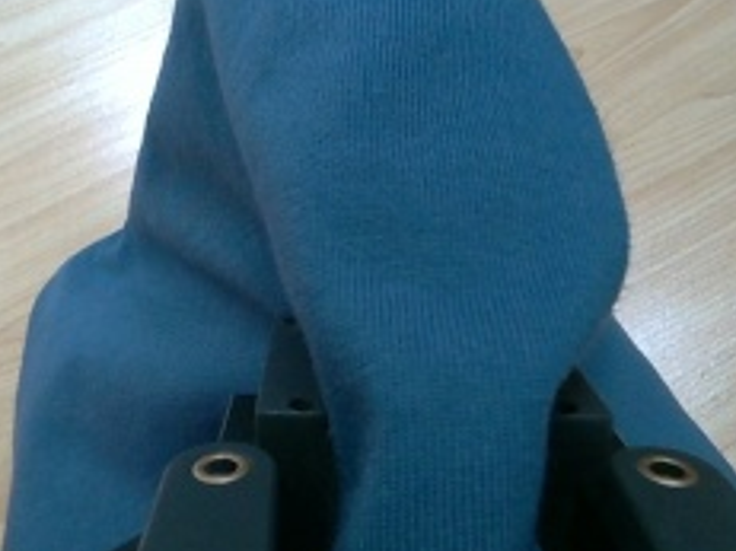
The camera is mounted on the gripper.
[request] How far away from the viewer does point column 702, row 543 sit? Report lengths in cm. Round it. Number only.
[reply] 6
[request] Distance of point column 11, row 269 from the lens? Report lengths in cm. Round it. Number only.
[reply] 24
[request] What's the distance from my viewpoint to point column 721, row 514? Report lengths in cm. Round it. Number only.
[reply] 7
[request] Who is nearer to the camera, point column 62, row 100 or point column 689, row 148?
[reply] point column 689, row 148
